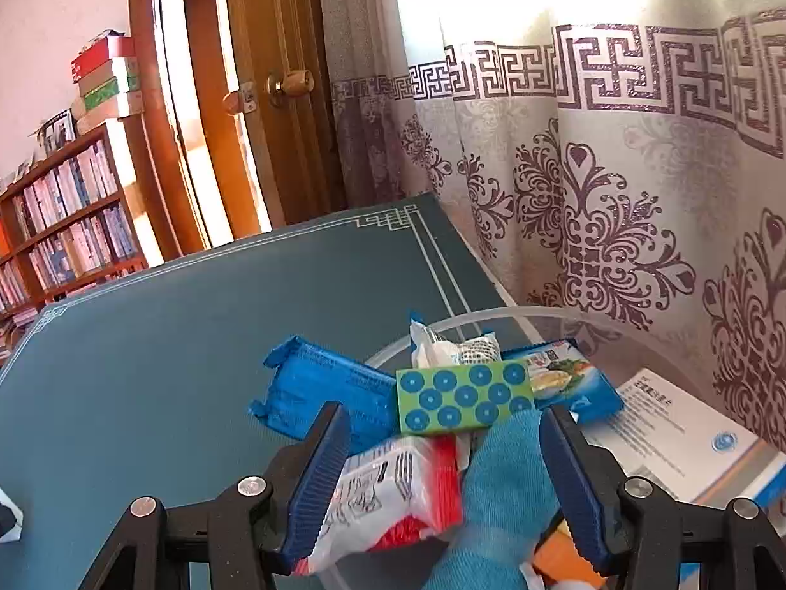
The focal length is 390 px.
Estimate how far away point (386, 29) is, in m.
0.67
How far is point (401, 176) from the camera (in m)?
0.91
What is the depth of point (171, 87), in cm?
105.6
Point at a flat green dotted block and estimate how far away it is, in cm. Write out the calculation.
Pixel: (465, 395)
Edge pixels: (396, 404), (532, 391)
Apparent size = √((532 - 396)² + (404 - 391)²) = 137 px
Real size ≈ 5.9 cm
Distance from the camera = focal length × real size / apparent size = 390 × 5.9 / 137 = 16.8 cm
